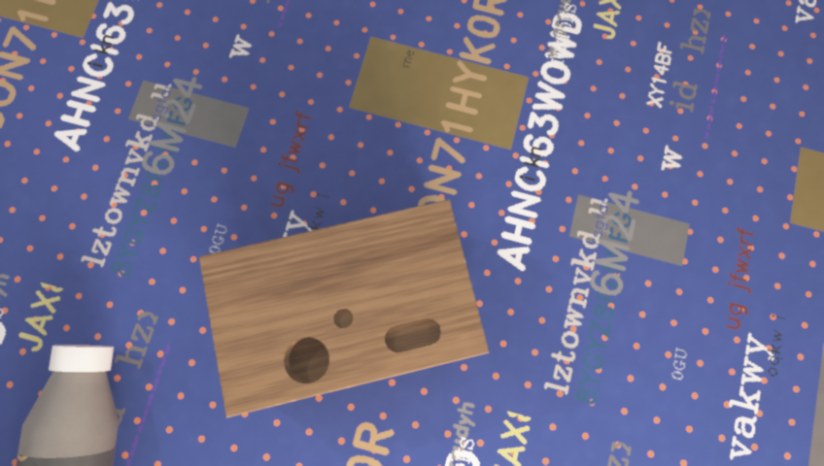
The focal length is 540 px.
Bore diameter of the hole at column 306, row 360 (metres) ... 0.02
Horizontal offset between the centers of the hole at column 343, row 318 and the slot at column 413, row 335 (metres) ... 0.04
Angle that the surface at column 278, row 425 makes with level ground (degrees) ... 0
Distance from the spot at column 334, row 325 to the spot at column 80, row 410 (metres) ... 0.15
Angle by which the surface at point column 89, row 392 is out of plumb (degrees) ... 36
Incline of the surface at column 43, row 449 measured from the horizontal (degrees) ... 0
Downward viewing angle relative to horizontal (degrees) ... 80
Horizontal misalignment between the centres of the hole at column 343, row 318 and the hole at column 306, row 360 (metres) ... 0.03
